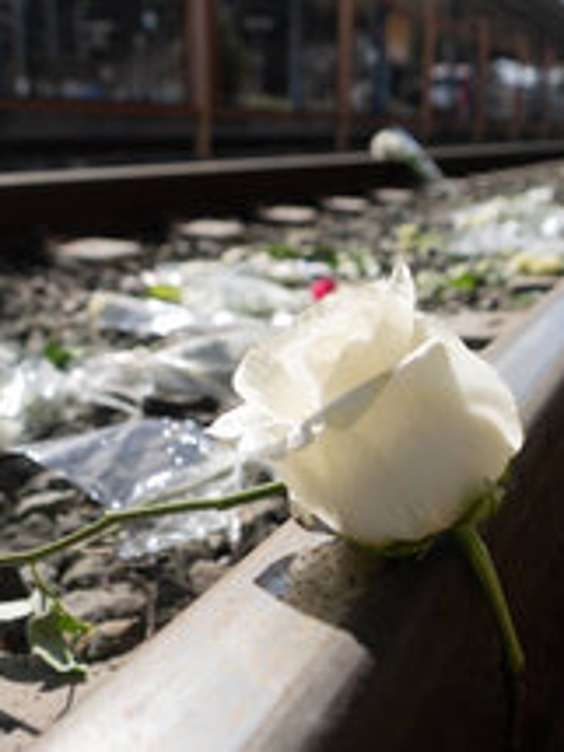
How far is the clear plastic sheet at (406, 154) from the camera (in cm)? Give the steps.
Opposite edges: (369, 140), (444, 176)
True size ≈ 44.4 cm
Apparent size = sqrt((444 - 369)^2 + (176 - 140)^2) = 83 px
Focal length ≈ 1000 px
Distance from the camera = focal length * true size / apparent size = 1000 * 44.4 / 83 = 534.9 cm
